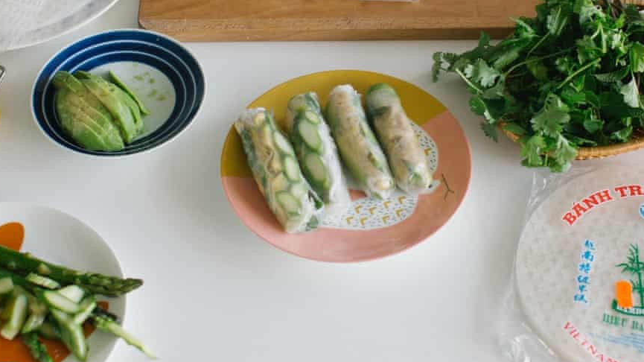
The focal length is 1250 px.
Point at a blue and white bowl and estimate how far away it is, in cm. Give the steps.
Location: (141, 75)
Endpoints: (33, 86), (203, 82)
Apparent size = √((203 − 33)² + (86 − 82)²) = 170 px
Actual size ≈ 15.7 cm
Distance from the camera = focal length × actual size ÷ apparent size = 1250 × 15.7 ÷ 170 = 115.4 cm
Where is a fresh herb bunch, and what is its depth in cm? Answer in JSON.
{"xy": [591, 69], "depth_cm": 107.4}
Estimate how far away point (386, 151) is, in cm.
108.2
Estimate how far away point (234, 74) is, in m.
1.178
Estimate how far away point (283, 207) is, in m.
1.027
